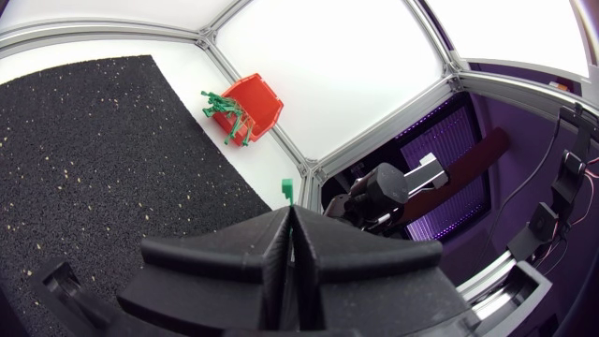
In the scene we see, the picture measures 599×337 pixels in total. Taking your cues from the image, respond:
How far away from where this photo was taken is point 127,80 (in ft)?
1.002

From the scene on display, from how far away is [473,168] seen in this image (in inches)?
73.16

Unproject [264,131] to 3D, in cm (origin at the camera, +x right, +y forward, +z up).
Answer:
(-6.5, 52.3, 5.2)

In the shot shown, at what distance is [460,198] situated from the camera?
8.297ft

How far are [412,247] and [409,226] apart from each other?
3.483m

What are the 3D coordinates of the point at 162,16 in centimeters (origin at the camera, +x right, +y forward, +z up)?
(-37.6, 44.2, 39.9)

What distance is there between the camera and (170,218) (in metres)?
0.265

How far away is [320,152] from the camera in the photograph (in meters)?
0.845

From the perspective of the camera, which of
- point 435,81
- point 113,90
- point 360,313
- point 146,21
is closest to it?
point 360,313

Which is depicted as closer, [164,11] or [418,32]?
[164,11]

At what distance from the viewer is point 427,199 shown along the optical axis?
6.618ft

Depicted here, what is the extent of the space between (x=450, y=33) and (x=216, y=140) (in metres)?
0.844

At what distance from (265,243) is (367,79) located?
0.783 metres

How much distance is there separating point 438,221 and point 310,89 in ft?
10.973

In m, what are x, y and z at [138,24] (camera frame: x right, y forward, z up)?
(-0.389, 0.365, 0.328)

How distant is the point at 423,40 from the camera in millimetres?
621

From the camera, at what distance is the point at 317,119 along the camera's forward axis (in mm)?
798

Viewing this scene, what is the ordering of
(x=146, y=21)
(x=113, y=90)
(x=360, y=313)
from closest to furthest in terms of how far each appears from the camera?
1. (x=360, y=313)
2. (x=113, y=90)
3. (x=146, y=21)

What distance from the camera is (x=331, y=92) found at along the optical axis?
29.67 inches

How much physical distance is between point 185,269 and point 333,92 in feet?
2.559

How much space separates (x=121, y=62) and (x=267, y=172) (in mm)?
485

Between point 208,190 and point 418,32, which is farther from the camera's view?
point 418,32

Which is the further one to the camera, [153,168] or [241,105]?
[241,105]
